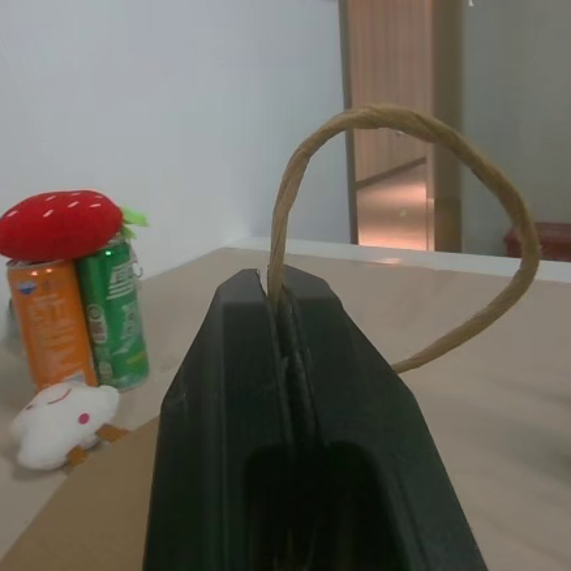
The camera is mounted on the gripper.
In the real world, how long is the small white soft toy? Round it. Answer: 8 cm.
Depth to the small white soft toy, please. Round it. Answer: 38 cm.
